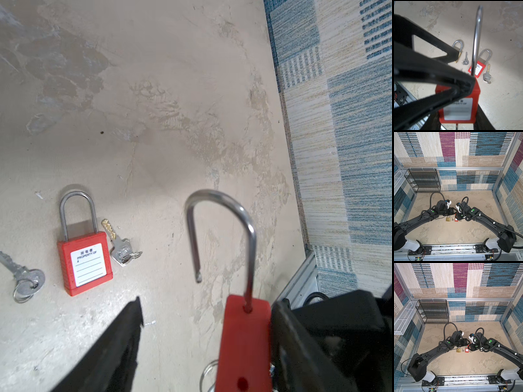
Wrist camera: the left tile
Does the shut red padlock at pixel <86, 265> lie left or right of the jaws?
Left
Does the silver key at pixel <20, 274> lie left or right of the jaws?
Left
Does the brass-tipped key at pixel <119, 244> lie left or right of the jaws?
Left
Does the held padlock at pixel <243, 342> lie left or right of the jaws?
Right
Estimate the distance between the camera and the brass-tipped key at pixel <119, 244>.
About 24.6 cm
